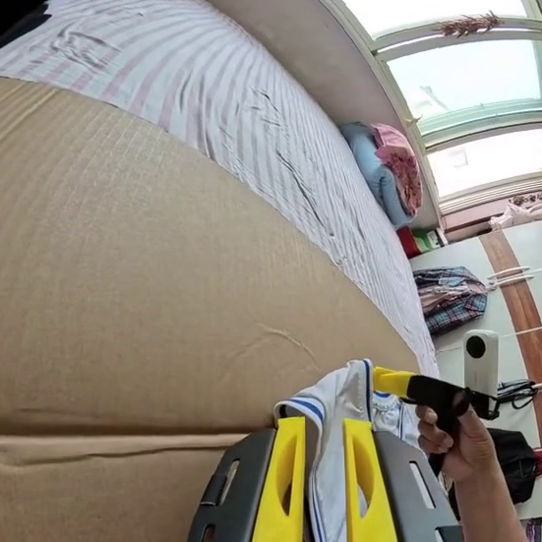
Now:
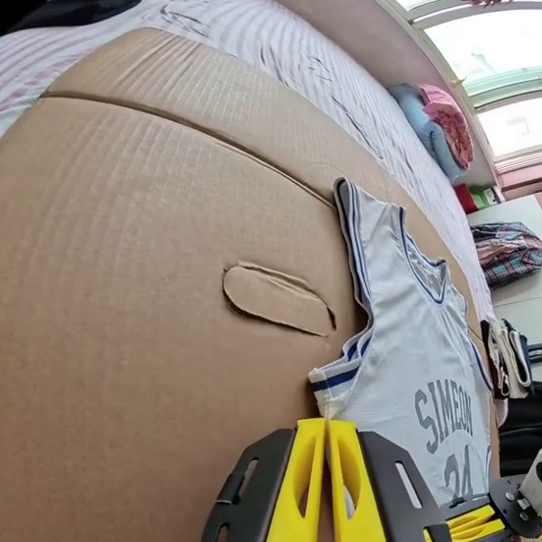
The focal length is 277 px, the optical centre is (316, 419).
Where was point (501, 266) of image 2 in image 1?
[443, 313]
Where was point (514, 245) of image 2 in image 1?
[457, 292]
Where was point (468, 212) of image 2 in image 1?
[411, 258]
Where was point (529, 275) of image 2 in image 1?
[471, 322]
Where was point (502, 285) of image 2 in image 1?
[444, 333]
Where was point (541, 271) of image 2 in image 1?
[484, 316]
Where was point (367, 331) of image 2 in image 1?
out of view
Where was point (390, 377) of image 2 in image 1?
out of view
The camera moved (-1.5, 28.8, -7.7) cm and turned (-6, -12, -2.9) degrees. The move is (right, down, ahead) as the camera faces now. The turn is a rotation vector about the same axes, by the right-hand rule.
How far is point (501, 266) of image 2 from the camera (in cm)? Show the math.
Match in image 1: (443, 313)
Lens distortion: too large to triangulate
Depth by eye: about 204.1 cm
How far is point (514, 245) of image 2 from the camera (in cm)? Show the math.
Match in image 1: (457, 292)
Lens distortion: too large to triangulate
Depth by eye: about 187.6 cm
